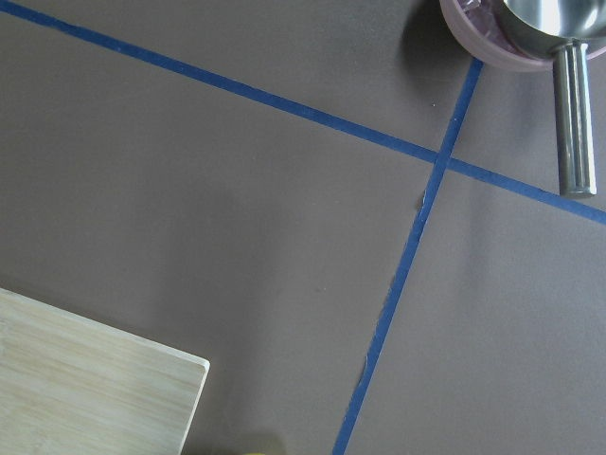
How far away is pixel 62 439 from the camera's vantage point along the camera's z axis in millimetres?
357

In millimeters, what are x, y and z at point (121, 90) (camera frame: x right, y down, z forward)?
(-155, -115, 371)

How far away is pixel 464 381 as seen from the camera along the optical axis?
1.224ft

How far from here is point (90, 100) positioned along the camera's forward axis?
371mm

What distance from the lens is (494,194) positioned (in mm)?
373

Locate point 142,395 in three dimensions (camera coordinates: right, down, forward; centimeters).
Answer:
(-13.3, 13.9, 35.9)

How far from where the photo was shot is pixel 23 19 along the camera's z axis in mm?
370

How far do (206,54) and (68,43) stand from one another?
11.8 centimetres

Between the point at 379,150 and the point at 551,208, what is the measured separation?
0.510 feet

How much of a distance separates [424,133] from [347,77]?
0.267ft

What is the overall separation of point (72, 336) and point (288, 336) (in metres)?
0.176

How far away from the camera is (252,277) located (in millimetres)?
372

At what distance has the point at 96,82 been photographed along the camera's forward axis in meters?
0.371

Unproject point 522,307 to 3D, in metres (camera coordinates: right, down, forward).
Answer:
(0.186, 0.070, 0.374)

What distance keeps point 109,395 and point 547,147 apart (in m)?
0.422

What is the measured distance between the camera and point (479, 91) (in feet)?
1.224

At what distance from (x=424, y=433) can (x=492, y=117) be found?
0.905 feet

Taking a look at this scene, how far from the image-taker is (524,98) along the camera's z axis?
37.3cm
